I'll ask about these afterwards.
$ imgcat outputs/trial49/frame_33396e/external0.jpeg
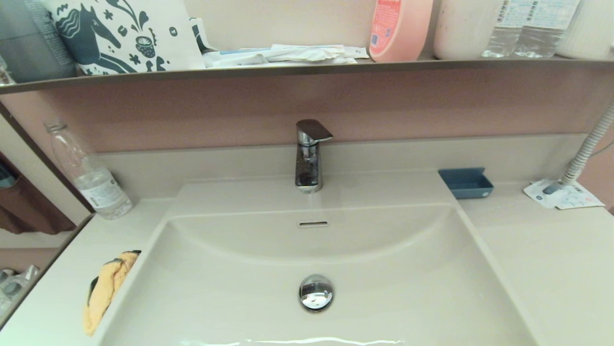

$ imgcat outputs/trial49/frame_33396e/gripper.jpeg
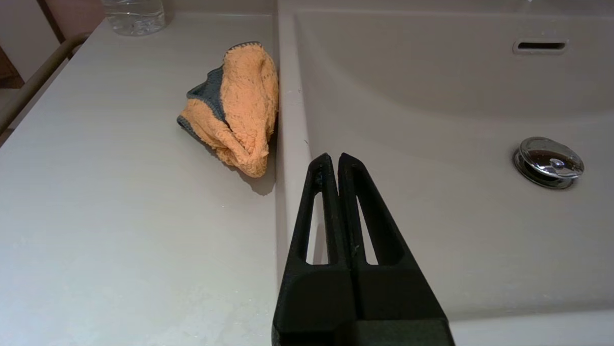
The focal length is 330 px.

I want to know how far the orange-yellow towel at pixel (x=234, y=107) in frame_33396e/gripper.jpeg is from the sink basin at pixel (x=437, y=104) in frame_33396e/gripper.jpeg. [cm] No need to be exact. 26
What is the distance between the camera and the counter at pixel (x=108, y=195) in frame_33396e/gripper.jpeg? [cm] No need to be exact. 24
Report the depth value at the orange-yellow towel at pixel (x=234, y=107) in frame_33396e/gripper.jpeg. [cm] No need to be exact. 22
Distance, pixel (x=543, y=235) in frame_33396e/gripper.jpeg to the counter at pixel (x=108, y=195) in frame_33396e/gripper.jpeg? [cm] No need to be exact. 34
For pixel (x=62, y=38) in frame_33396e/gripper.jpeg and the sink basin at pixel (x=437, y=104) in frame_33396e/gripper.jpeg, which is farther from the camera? pixel (x=62, y=38) in frame_33396e/gripper.jpeg
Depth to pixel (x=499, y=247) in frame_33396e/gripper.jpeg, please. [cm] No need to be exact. 26
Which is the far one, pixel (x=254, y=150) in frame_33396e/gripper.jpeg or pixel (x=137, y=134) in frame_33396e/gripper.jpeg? pixel (x=137, y=134) in frame_33396e/gripper.jpeg
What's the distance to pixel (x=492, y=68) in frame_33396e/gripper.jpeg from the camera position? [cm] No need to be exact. 36
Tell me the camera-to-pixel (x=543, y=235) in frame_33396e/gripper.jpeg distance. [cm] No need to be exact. 27
